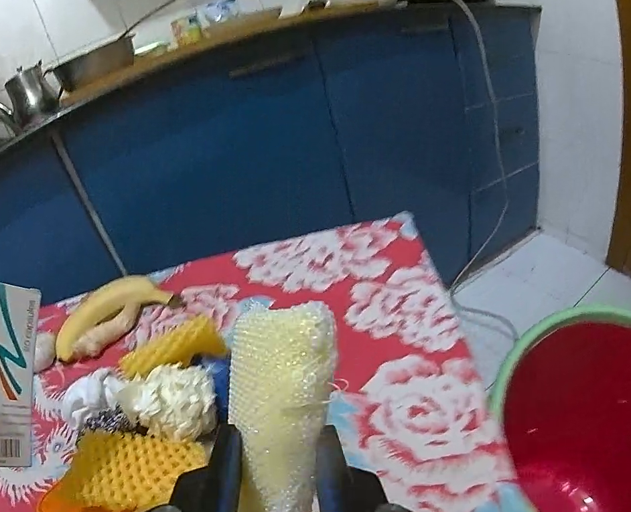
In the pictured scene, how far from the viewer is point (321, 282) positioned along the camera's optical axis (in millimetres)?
409

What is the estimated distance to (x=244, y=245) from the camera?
0.771m

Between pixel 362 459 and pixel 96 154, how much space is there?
578 mm

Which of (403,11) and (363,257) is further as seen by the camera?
(403,11)

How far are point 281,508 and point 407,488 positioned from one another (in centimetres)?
14.7

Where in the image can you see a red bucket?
(622, 458)

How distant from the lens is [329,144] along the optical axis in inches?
31.00

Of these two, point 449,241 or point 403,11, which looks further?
point 449,241

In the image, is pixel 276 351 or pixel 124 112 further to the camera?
pixel 124 112

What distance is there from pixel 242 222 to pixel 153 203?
172 millimetres

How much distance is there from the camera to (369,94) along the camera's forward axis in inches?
31.13

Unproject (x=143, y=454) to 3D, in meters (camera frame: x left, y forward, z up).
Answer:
(0.101, 0.206, -0.114)

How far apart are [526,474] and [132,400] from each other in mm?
448

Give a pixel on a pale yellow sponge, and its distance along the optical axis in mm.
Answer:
(284, 417), 99 mm

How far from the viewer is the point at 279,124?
2.356 feet

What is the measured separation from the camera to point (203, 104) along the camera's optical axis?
632 millimetres

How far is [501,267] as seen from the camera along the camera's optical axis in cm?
122.5

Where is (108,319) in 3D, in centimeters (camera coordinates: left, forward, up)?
(23.8, 42.9, -6.7)

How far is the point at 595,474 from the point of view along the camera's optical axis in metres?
0.363
